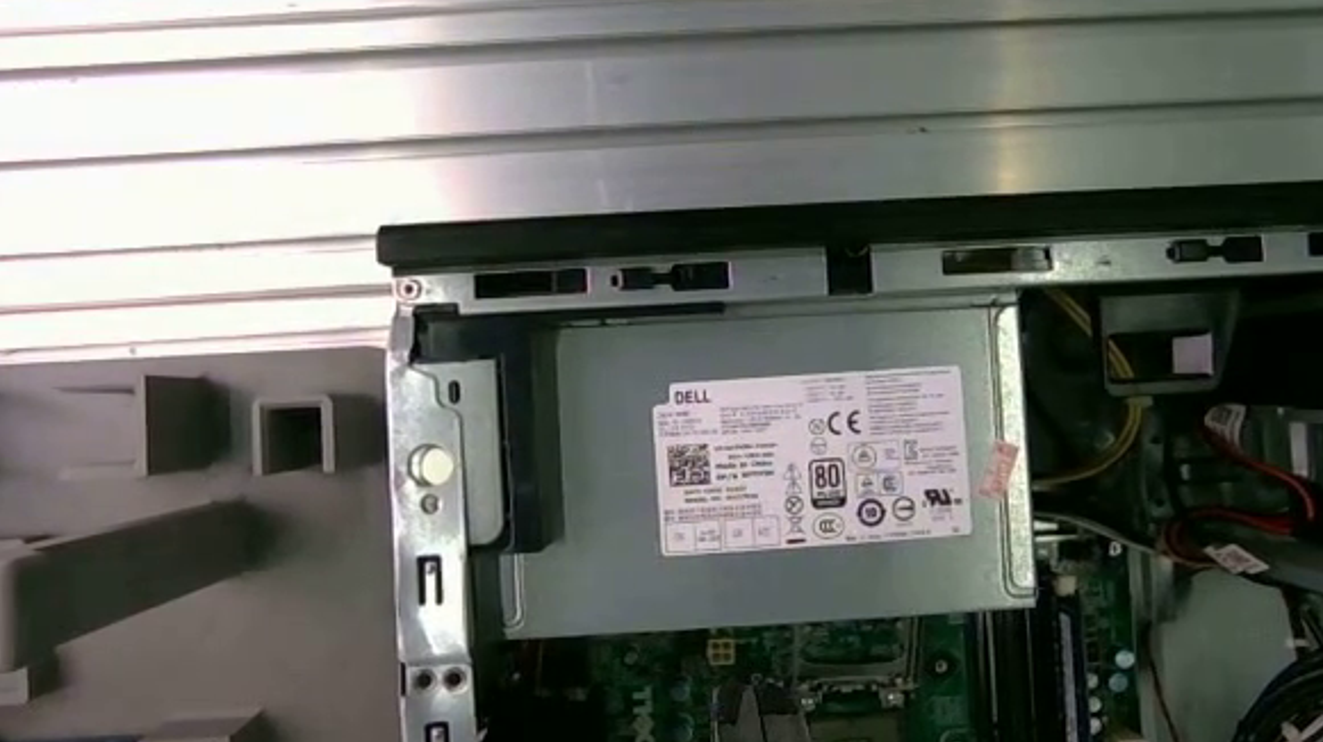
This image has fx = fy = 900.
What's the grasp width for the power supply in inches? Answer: Approximately 3.1 in
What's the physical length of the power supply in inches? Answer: Approximately 4.6 in
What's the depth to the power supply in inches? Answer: Approximately 8.8 in
